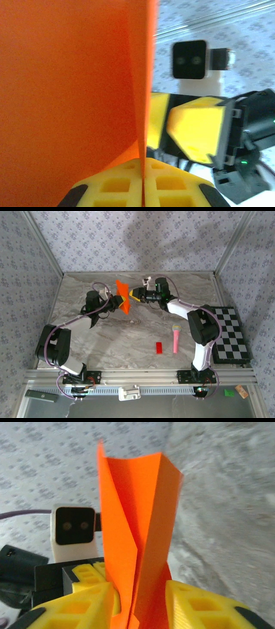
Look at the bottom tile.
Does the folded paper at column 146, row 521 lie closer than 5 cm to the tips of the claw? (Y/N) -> Y
